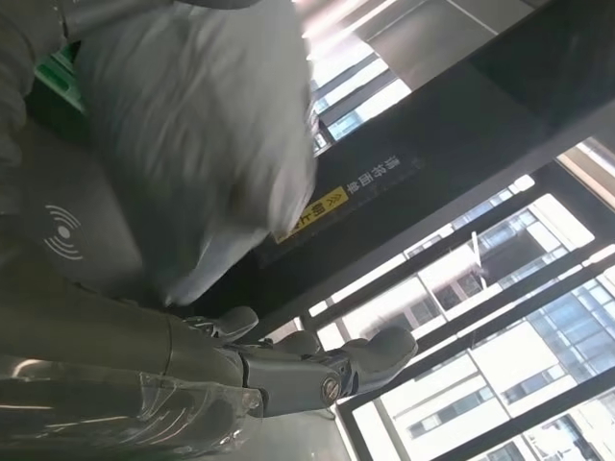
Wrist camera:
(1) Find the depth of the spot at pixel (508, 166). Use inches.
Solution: 14.7
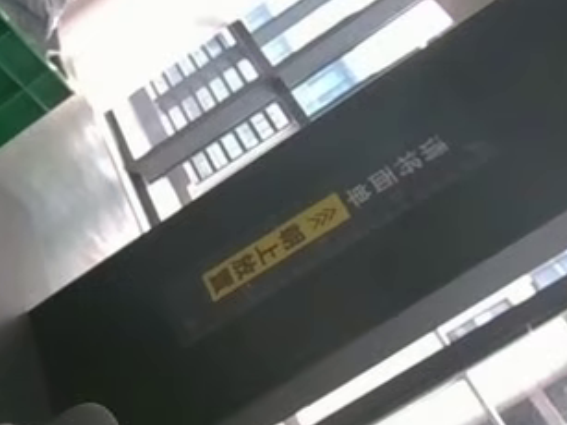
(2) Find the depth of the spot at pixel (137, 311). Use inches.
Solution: 18.0
